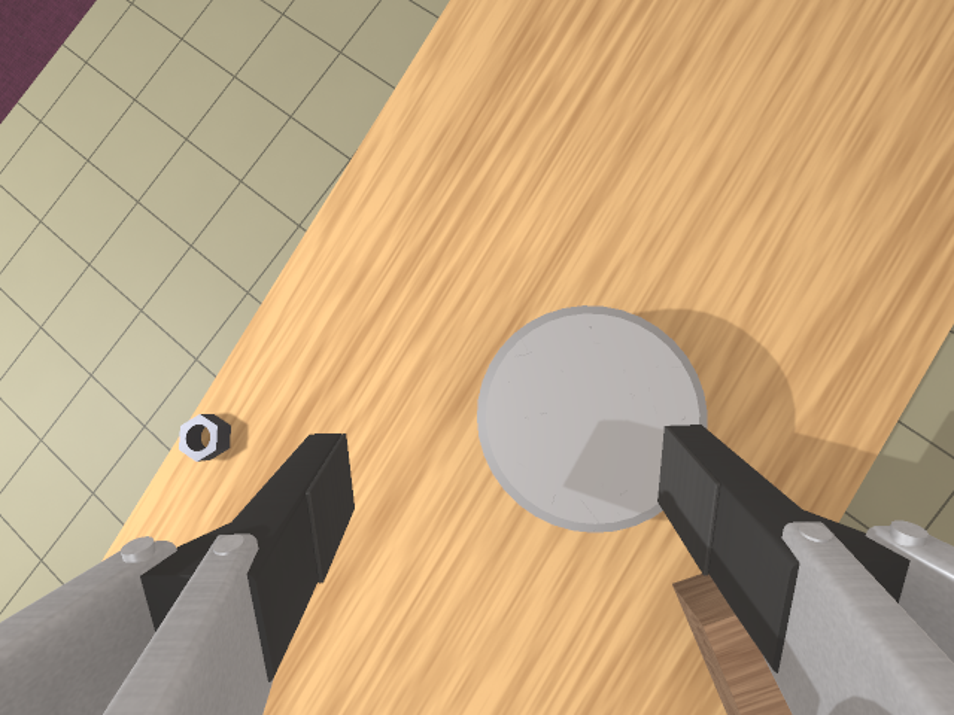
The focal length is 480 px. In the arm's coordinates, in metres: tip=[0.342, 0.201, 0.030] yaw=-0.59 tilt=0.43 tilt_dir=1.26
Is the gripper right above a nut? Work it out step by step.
Nut: at (194, 437)
Spot straight below the gripper: (516, 452)
Error right in the picture: about -0.157 m
Error up in the picture: about 0.008 m
Picture right, in the arm's axes = (cos(yaw), sin(yaw)) = (cos(-0.59), sin(-0.59)) = (0.831, -0.556)
Picture up, in the arm's axes = (-sin(yaw), cos(yaw)) = (0.556, 0.831)
Move = error right * picture right + error up * picture up = -0.157 * (0.831, -0.556) + 0.008 * (0.556, 0.831) = (-0.126, 0.094) m
Target = tip + move = (0.342, 0.201) + (-0.126, 0.094) = (0.216, 0.295) m
Length of the move = sqrt((-0.126)^2 + 0.094^2) = 0.157 m
Lined up (within 0.02 m)? 0.157 >= 0.02, so no
